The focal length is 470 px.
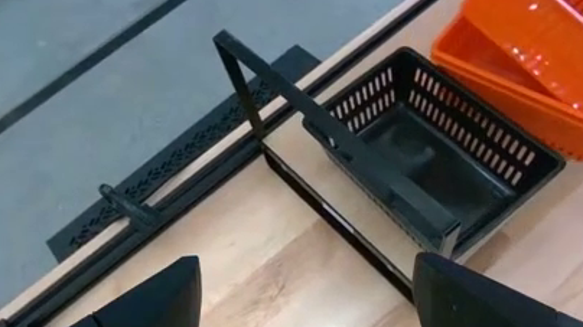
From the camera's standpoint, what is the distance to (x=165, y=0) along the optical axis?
1.978 metres

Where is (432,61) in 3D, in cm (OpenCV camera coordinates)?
(11.2, -8.1, 38.7)

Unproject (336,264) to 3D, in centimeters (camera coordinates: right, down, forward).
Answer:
(4.0, 9.0, 41.2)

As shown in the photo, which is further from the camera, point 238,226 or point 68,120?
point 68,120

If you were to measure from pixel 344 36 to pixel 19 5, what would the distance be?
1527 millimetres

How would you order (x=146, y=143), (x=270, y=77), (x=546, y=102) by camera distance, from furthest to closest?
(x=146, y=143)
(x=546, y=102)
(x=270, y=77)

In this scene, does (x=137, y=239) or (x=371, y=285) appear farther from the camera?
(x=137, y=239)

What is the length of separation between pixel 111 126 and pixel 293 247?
1418 mm

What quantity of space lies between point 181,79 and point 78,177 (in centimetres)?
50.9

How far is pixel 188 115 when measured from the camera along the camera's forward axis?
64.43 inches

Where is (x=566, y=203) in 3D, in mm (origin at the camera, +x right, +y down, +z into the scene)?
(235, 35, 412)

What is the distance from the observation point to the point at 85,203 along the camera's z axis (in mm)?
1505

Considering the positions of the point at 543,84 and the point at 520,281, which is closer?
the point at 543,84

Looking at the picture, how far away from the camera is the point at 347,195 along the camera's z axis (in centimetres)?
40.0

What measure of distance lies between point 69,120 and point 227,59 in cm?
158.8

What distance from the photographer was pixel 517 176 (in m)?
0.366

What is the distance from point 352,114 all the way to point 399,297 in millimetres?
160

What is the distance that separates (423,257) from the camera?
0.105 m

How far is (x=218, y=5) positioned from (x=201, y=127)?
1198mm

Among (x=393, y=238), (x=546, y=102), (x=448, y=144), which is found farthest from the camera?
(x=448, y=144)

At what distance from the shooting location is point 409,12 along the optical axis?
0.536m

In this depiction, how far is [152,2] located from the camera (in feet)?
6.513

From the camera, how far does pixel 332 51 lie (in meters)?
1.690
